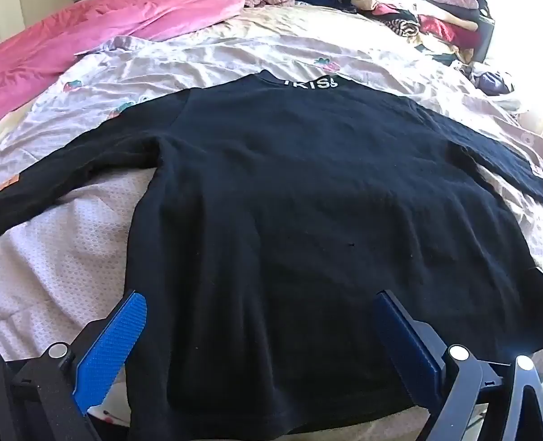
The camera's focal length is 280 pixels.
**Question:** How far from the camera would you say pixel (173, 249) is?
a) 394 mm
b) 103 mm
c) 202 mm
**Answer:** c)

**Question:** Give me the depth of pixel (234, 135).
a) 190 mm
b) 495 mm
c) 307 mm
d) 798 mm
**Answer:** c)

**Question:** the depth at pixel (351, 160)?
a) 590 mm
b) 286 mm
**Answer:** b)

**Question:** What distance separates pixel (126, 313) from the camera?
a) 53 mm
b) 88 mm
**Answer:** b)

